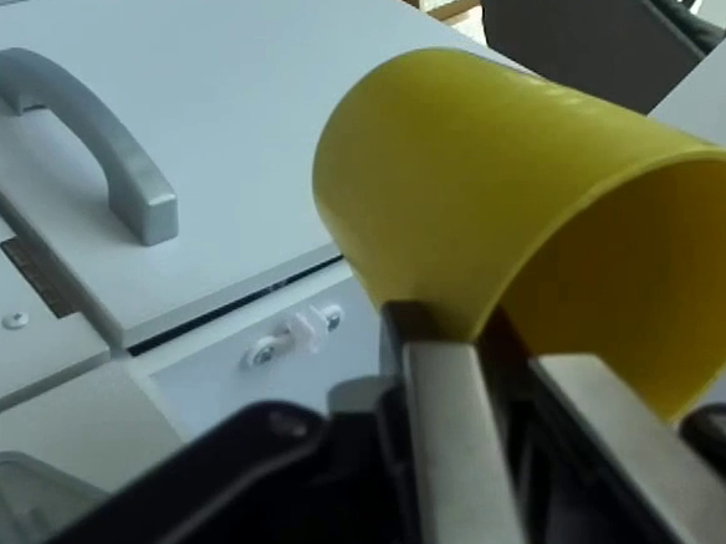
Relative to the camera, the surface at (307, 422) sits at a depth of 11.7 cm.
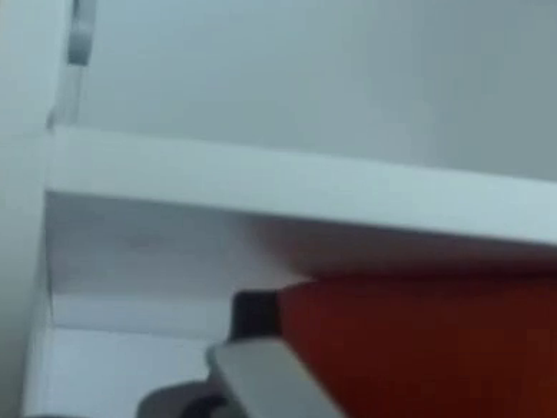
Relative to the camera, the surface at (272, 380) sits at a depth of 12.5 cm.
